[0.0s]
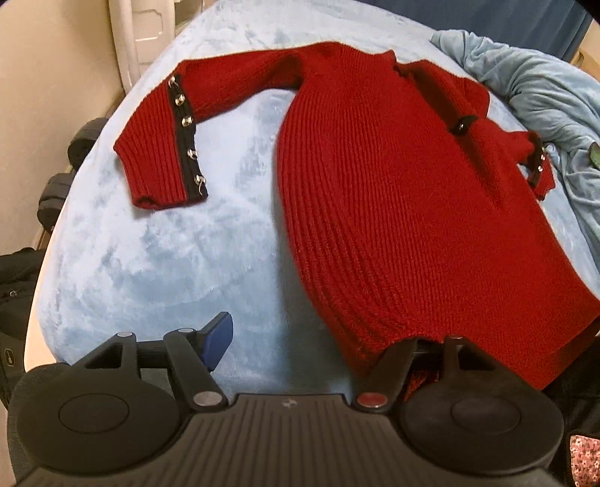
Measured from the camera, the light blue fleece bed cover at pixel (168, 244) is 220 mm away.
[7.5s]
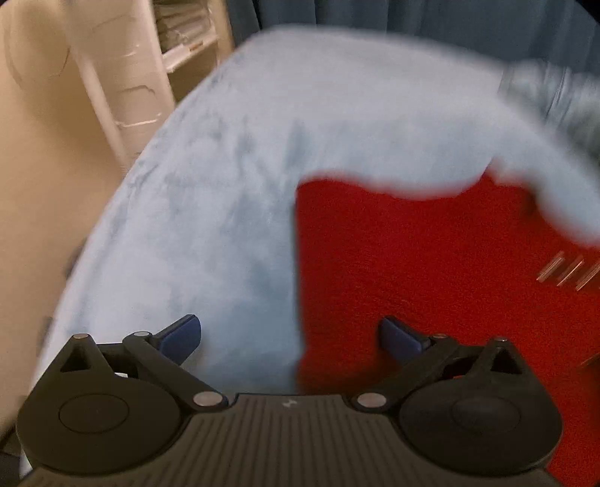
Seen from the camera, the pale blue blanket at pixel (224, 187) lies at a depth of 281 mm.
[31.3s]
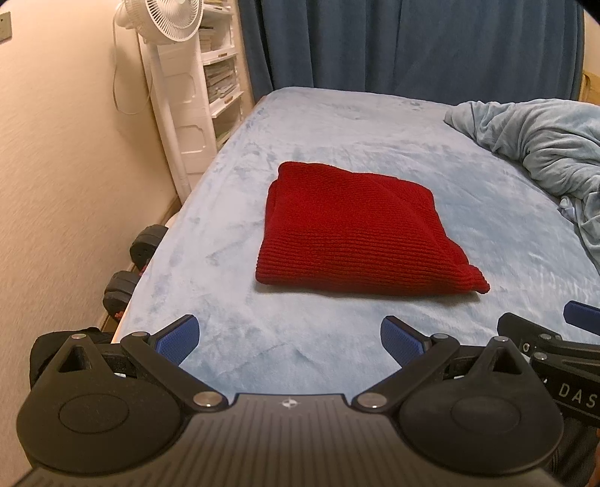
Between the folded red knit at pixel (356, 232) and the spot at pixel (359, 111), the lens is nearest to the folded red knit at pixel (356, 232).
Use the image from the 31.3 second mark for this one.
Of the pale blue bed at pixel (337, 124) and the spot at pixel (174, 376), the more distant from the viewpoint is the pale blue bed at pixel (337, 124).
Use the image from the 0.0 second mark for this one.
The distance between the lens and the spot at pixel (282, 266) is 230 mm.
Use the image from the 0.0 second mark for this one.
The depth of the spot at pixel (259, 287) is 219 mm.
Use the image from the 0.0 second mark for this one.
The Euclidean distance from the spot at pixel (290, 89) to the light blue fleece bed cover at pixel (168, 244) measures 282 mm.
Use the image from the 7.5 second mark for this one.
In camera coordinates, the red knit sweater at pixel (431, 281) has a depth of 178 mm.
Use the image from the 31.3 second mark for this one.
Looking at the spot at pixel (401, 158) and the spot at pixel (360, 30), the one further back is the spot at pixel (360, 30).
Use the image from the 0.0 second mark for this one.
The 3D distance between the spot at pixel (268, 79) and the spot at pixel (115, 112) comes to 222 mm.
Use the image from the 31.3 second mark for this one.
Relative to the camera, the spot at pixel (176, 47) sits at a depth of 761 mm.
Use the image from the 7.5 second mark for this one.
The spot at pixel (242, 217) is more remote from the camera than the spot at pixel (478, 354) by 176 mm.
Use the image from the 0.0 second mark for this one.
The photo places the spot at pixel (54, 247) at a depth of 196 mm.
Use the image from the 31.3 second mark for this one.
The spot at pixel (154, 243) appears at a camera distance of 898 mm.
